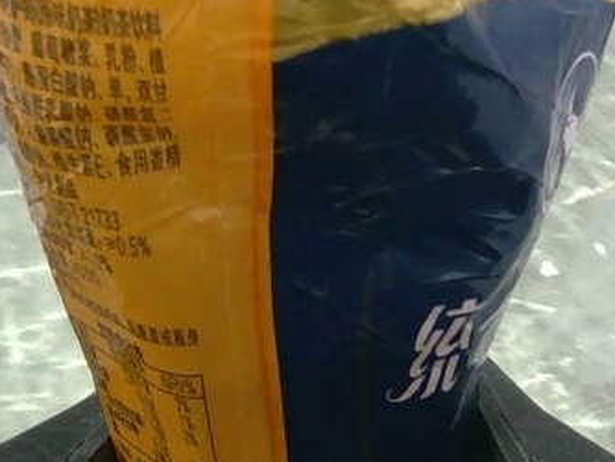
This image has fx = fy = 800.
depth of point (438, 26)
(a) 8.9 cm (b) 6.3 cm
b
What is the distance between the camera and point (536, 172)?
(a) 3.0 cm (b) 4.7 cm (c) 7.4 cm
c
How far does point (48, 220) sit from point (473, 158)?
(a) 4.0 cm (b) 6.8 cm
a
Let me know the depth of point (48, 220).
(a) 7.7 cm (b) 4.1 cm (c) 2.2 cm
a
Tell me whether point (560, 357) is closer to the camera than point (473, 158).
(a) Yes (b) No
b
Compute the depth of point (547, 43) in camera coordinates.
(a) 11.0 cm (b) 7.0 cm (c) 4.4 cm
b
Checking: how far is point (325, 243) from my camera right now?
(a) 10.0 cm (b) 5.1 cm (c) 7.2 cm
c
